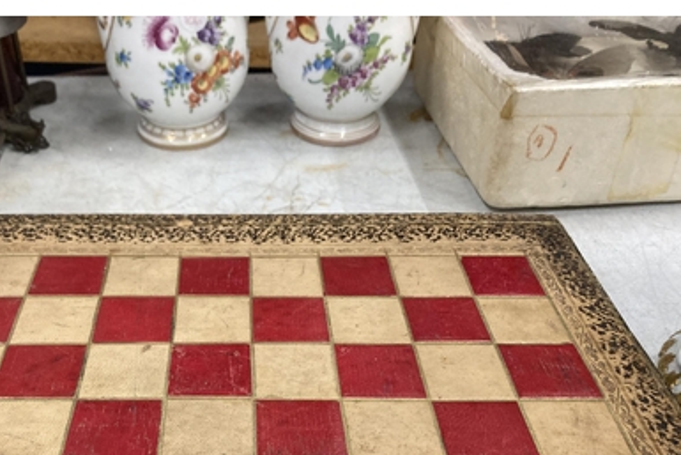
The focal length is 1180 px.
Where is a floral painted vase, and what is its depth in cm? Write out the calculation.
Position in the image: (177, 73)
Edge pixels: (98, 20), (227, 105)
Apparent size = √((227 − 98)² + (105 − 20)²) = 154 px
Actual size ≈ 11.6 cm
Depth = focal length × actual size / apparent size = 1180 × 11.6 / 154 = 88.9 cm
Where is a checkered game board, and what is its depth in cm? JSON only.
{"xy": [252, 367], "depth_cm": 62.8}
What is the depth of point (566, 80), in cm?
79.4
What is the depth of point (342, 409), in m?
0.606
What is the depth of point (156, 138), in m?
0.947
